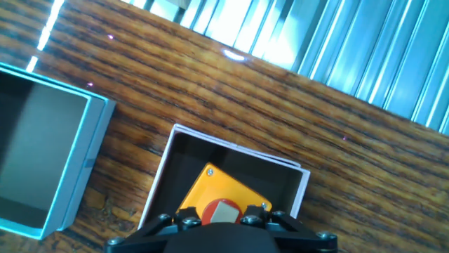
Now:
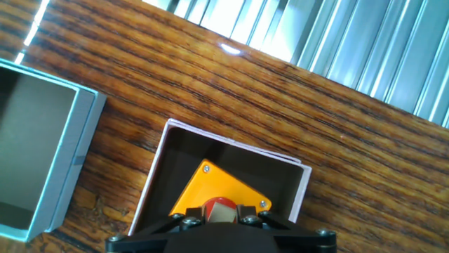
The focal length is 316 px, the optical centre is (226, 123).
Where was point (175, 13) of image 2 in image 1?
[181, 24]
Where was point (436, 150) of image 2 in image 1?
[433, 155]
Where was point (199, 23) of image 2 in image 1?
[204, 33]
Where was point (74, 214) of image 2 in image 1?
[84, 214]
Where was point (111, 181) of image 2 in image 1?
[119, 183]
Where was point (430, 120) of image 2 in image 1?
[427, 126]
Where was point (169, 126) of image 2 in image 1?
[175, 131]
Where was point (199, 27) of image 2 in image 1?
[204, 37]
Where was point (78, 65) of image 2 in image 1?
[89, 73]
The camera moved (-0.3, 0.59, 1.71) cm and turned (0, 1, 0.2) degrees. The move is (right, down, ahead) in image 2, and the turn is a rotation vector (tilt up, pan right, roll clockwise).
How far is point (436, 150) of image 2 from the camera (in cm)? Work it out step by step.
Match in image 1: (433, 155)
Lens distortion: small
Corrected for the turn = (433, 155) rotated by (0, -1, -0.2) degrees = (425, 154)
Shift in x = 425 - 436 = -11 px
Pixels from centre = 425 - 226 = 199 px
Depth = (focal length * move right - pixels from centre * move ahead) / shift = (316 * (-0.3) - 199 * 1.71) / (-11) = (-94.8 - 340.29) / (-11) = -435.09 / (-11) = 39.6 cm
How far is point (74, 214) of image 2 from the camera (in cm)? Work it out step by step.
Match in image 1: (84, 214)
Lens distortion: small
Corrected for the turn = (84, 214) rotated by (0, -1, -0.2) degrees = (78, 215)
Shift in x = 78 - 74 = 4 px, too small to triangulate
Estimated depth: about 36.5 cm
